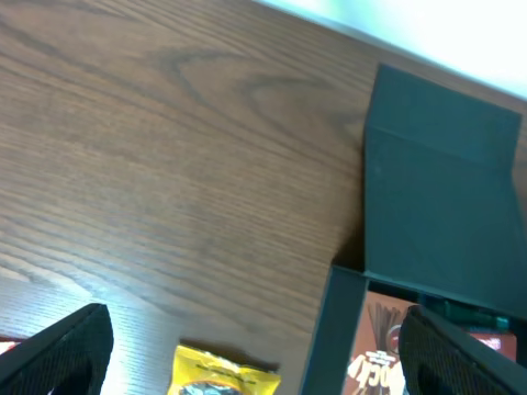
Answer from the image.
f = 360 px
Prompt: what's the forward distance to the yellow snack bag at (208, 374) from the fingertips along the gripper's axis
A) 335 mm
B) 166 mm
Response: B)

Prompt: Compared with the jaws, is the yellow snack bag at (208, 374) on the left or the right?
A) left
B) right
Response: A)

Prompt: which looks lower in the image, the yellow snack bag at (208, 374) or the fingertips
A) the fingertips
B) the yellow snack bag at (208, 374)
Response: B)

